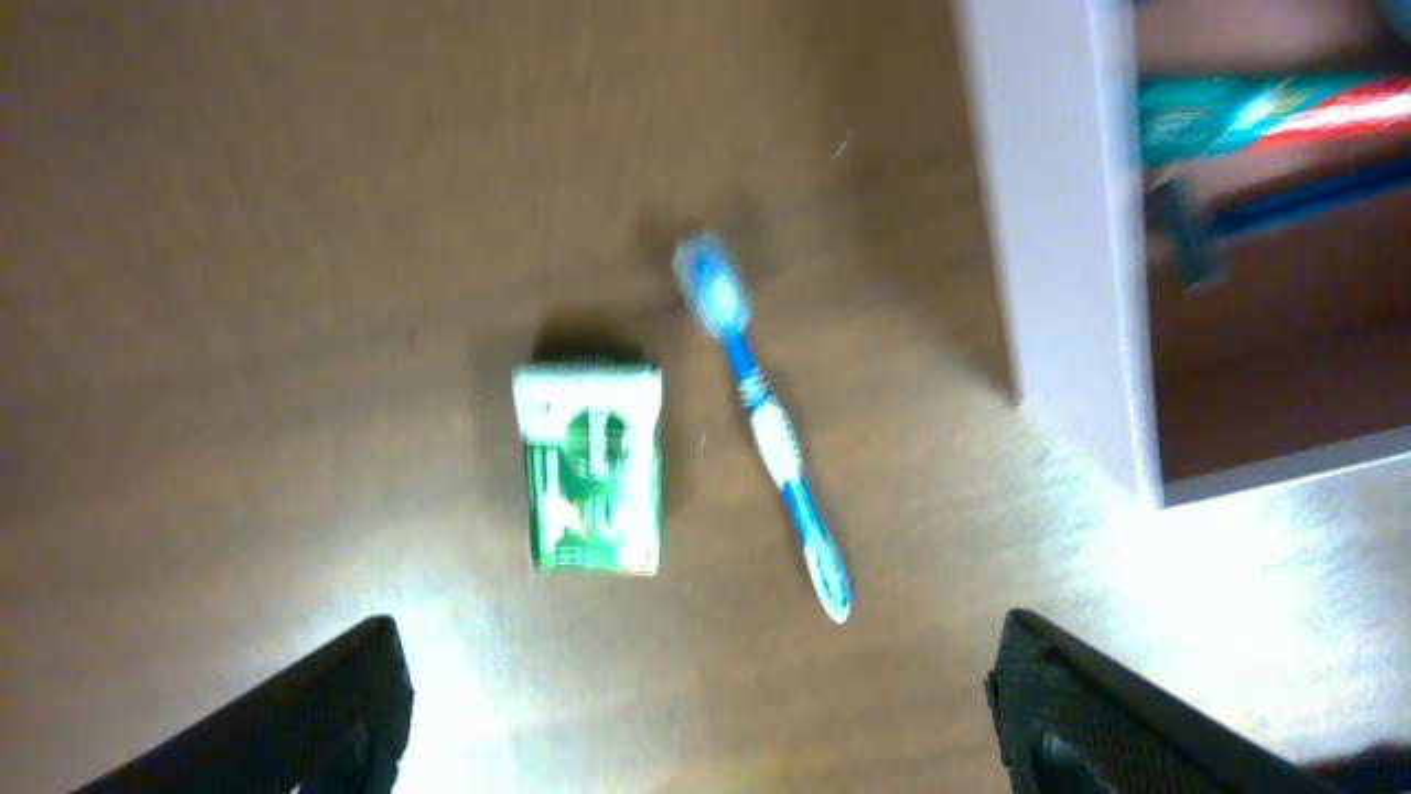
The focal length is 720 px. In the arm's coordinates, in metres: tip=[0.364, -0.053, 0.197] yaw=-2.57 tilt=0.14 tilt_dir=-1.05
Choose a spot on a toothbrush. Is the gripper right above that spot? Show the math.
Toothbrush: at (713, 287)
Spot straight below the gripper: (703, 325)
Offset right in the picture ≈ 0.004 m
Offset up in the picture ≈ 0.017 m
Picture right, in the arm's axes = (cos(yaw), sin(yaw)) = (cos(-2.57), sin(-2.57)) = (-0.841, -0.541)
Picture up, in the arm's axes = (-sin(yaw), cos(yaw)) = (0.541, -0.841)
Move = offset right × picture right + offset up × picture up = 0.004 × (-0.841, -0.541) + 0.017 × (0.541, -0.841) = (0.006, -0.016) m
Target = tip + move = (0.364, -0.053) + (0.006, -0.016) = (0.370, -0.069) m
Distance to move = √(0.006² + (-0.016)²) = 0.017 m
Lined up (within 0.02 m)? 0.017 < 0.02, so yes
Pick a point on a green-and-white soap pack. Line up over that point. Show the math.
Green-and-white soap pack: at (585, 404)
Spot straight below the gripper: (703, 325)
Offset right in the picture ≈ -0.044 m
Offset up in the picture ≈ -0.026 m
Picture right, in the arm's axes = (cos(yaw), sin(yaw)) = (cos(-2.57), sin(-2.57)) = (-0.841, -0.541)
Picture up, in the arm's axes = (-sin(yaw), cos(yaw)) = (0.541, -0.841)
Move = offset right × picture right + offset up × picture up = -0.044 × (-0.841, -0.541) + (-0.026) × (0.541, -0.841) = (0.023, 0.046) m
Target = tip + move = (0.364, -0.053) + (0.023, 0.046) = (0.387, -0.007) m
Distance to move = √(0.023² + 0.046²) = 0.051 m
Lined up before moving (within 0.02 m)? 0.051 ≥ 0.02, so no
